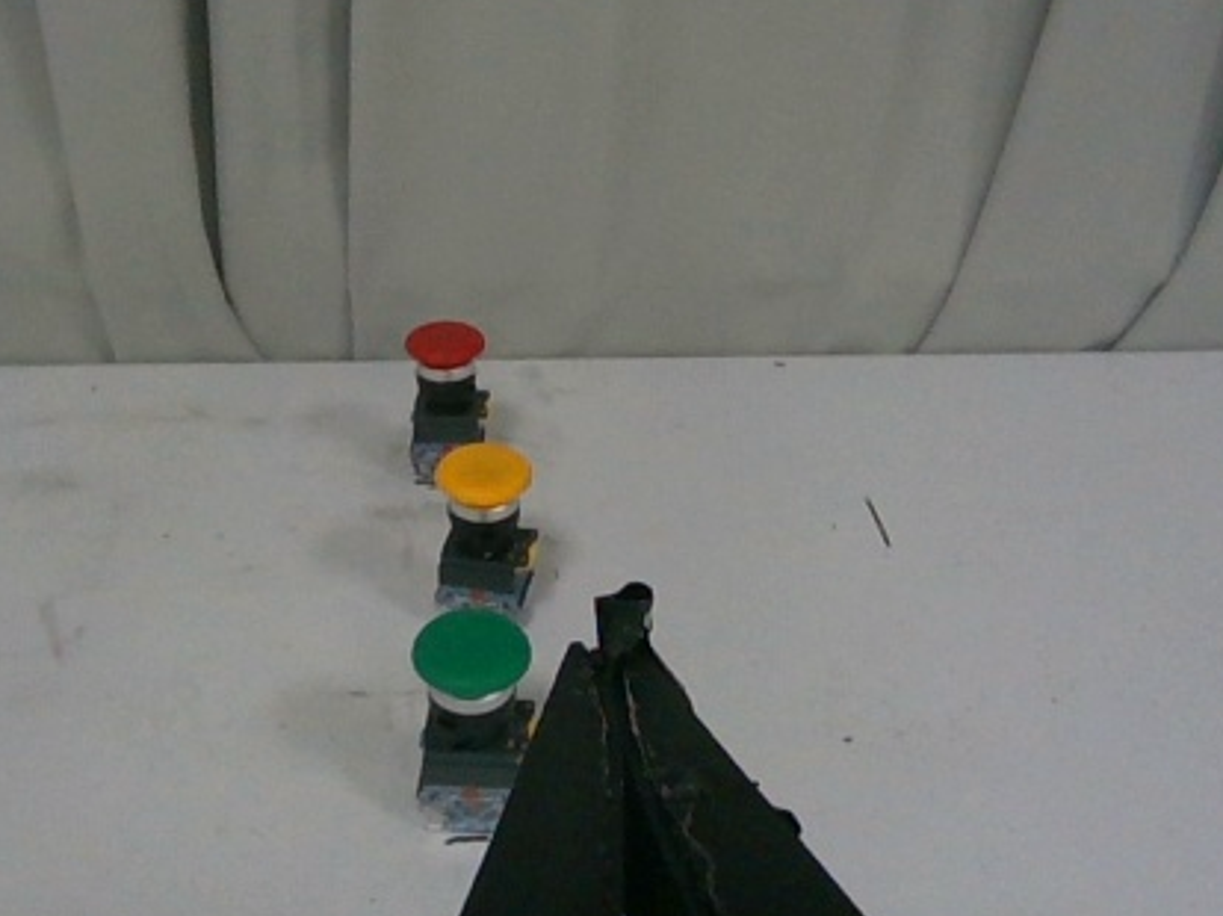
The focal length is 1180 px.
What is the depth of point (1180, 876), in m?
0.389
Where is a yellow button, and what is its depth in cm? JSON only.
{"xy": [482, 477], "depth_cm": 45.8}
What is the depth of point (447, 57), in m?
0.571
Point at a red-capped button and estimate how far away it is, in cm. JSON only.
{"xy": [444, 344], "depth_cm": 56.0}
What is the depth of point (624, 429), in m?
0.629
